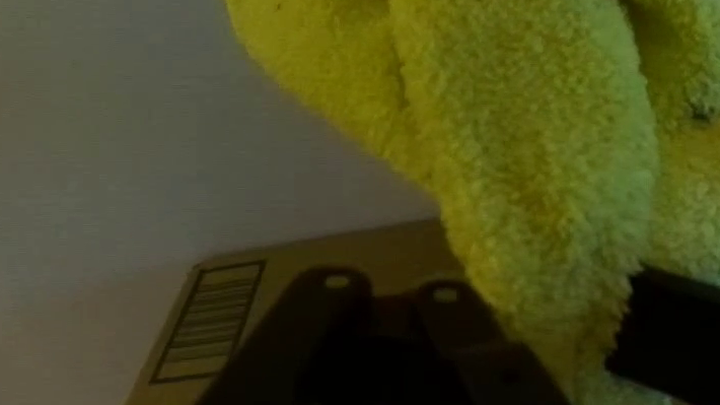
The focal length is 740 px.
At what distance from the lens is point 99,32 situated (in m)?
0.34

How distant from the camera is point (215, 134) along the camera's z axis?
1.202ft

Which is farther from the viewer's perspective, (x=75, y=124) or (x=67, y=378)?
(x=67, y=378)

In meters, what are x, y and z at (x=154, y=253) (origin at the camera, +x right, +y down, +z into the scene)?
(-0.111, 0.027, 0.420)

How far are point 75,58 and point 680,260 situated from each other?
298mm

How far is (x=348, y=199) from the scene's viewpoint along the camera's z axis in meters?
0.38

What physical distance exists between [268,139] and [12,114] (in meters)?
0.12

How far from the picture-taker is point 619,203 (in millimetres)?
133

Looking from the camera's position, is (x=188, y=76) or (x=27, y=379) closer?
(x=188, y=76)

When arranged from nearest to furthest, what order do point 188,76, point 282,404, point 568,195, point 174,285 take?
point 282,404 → point 568,195 → point 188,76 → point 174,285

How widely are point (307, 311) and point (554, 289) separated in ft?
0.15

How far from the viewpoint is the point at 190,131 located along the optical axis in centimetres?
36.7

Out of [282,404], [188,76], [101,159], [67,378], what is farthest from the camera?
[67,378]

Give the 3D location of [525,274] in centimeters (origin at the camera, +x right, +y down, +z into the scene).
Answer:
(3.0, 1.3, 13.3)

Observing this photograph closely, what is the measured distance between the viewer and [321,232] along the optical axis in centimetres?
39.6

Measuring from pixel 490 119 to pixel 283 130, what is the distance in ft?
0.76

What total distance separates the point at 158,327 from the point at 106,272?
0.153 ft

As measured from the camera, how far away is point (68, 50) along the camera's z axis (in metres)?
0.35

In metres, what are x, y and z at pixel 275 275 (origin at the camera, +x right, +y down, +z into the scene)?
(-0.042, 0.036, 0.383)

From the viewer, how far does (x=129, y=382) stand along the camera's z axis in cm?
49.1

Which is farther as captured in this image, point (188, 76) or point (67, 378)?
point (67, 378)

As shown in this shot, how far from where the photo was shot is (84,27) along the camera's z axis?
341 millimetres

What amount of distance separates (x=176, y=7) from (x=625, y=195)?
0.814 feet
